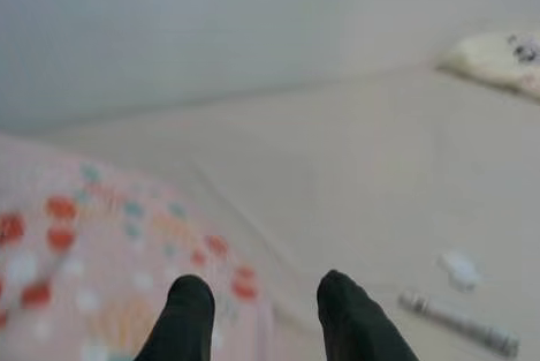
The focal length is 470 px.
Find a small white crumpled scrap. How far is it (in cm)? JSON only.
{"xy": [459, 268], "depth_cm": 66.1}
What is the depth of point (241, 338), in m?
0.402
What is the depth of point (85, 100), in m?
0.978
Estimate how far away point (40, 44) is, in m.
0.888
